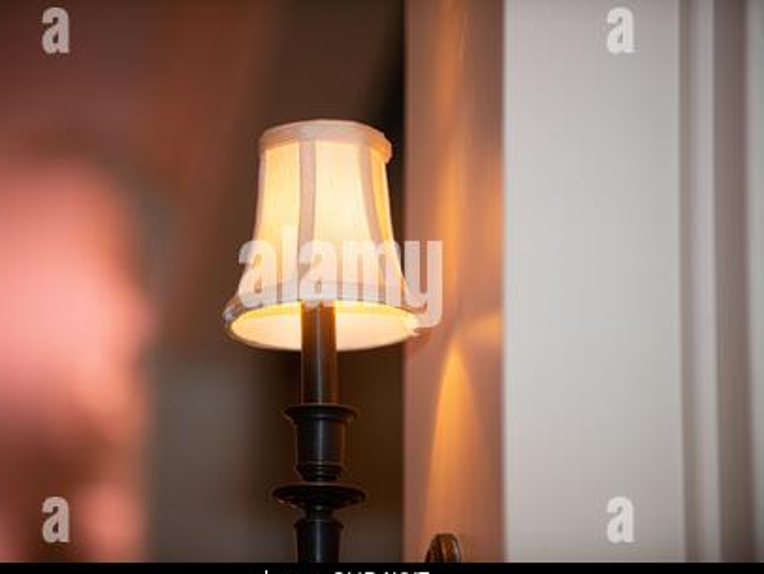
**Question:** Measured from the camera, is point (x=650, y=228) farther than the table lamp at (x=322, y=294)? Reply YES or NO.
**Answer:** NO

**Question:** Estimate how far from the lens the lamp neck is. [meters] Digits only.
**Answer:** 1.39

**Question:** What depth would a depth sensor at the camera report for the dark metal lamp stem in meters? Digits only.
**Answer:** 1.37

**Question:** What is the depth value of point (x=670, y=458) in meters? Digits only.
**Answer:** 1.10

**Question:** How far is point (x=742, y=234) from where the picture was taken in meters? Digits only.
**Answer:** 1.09

**Question:** Depth reading at point (x=309, y=441) in meters? Digits only.
**Answer:** 1.37

**Question:** How far is point (x=650, y=228) located from the table lamp at (x=322, y=294) in meters? Digits only.
**Answer:** 0.29

